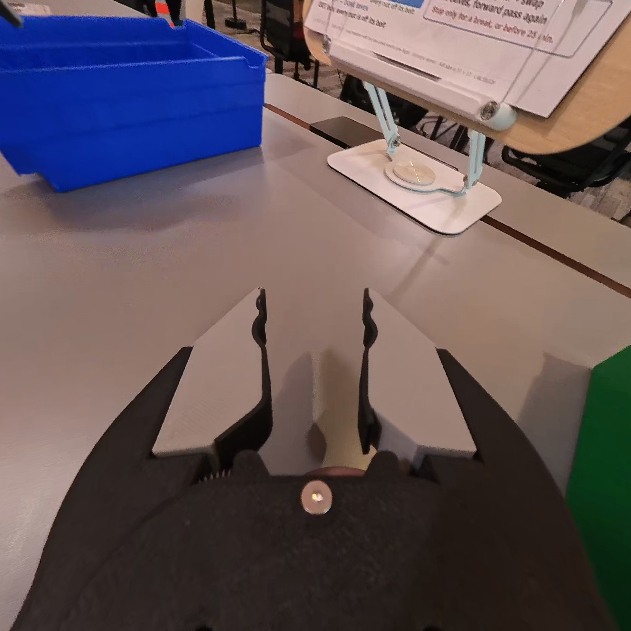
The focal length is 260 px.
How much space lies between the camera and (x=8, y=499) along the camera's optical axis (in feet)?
0.450

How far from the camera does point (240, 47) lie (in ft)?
1.146

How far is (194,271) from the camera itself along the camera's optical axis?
0.244 m

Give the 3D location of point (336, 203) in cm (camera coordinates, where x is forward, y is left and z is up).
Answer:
(33.6, -2.7, 14.2)

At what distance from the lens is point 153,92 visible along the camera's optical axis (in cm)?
27.5

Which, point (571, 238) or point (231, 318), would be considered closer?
point (231, 318)

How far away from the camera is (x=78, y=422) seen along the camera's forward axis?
0.530 ft

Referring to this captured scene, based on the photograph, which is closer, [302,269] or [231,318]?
[231,318]

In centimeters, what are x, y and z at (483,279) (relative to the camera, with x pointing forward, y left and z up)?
(28.0, -17.8, 3.8)

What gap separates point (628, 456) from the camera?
0.462 ft

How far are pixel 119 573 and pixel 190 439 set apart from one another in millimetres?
25

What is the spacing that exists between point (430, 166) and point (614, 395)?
0.372 m

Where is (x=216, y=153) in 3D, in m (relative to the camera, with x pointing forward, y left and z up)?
(0.370, 0.138, 0.226)

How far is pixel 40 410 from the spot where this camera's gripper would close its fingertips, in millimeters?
185

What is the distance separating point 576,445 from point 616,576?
9.5cm

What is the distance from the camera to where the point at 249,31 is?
4.229 meters

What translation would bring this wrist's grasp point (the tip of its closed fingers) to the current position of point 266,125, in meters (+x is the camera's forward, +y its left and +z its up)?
(0.303, 0.084, 0.312)

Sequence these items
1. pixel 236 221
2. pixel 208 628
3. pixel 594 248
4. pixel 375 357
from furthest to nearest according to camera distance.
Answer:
pixel 594 248 → pixel 236 221 → pixel 375 357 → pixel 208 628

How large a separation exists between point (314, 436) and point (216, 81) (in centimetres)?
39.0

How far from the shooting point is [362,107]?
2066mm

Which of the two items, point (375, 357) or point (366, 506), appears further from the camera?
point (375, 357)

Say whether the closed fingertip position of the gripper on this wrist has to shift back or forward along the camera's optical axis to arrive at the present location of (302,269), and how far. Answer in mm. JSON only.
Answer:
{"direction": "forward", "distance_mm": 107}

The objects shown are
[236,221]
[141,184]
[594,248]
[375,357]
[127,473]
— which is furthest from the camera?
[594,248]

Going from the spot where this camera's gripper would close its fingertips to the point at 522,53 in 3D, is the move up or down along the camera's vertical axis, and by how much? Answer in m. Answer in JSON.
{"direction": "up", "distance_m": 0.178}

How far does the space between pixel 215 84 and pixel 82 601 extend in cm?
41.7

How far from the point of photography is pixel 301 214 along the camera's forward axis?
31.4cm

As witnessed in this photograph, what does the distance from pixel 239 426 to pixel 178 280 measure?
207 millimetres
